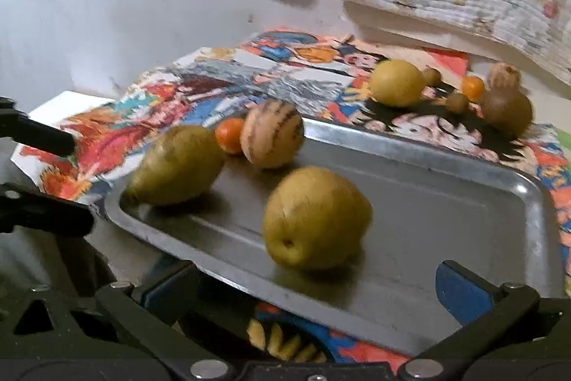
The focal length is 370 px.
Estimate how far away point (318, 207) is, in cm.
17.6
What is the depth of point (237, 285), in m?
0.182
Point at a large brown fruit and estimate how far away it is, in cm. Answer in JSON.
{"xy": [508, 108], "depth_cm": 34.7}
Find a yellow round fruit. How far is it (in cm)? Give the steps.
Location: (396, 81)
Edge pixels: (372, 74), (421, 93)
Size in the image = sqrt((421 - 372)^2 + (93 - 74)^2) = 53 px
Real size: about 5.8 cm
Distance from the camera = focal length * real size / size in the image = 370 * 5.8 / 53 = 40.5 cm
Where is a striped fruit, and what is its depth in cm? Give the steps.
Location: (270, 139)
Edge pixels: (261, 168), (284, 101)
Size in the image = sqrt((284 - 261)^2 + (168 - 101)^2) = 71 px
Real size: about 5.5 cm
Distance from the camera = focal length * real size / size in the image = 370 * 5.5 / 71 = 28.7 cm
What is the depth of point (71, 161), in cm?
29.3
